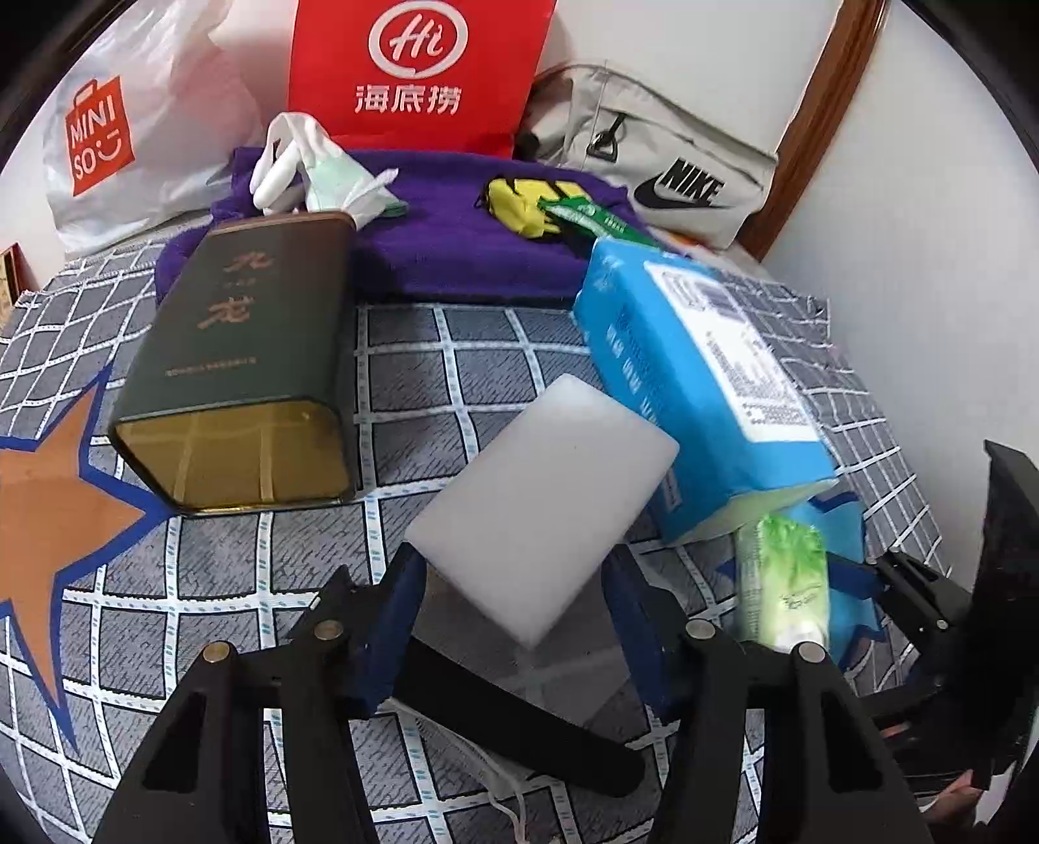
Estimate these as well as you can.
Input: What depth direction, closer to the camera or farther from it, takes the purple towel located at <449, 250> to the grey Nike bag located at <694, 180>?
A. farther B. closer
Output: A
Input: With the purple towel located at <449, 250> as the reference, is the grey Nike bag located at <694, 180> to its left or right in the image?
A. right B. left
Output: A
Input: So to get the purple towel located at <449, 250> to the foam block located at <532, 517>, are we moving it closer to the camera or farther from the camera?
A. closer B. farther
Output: A
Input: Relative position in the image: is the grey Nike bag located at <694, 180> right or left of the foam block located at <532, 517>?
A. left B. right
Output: B
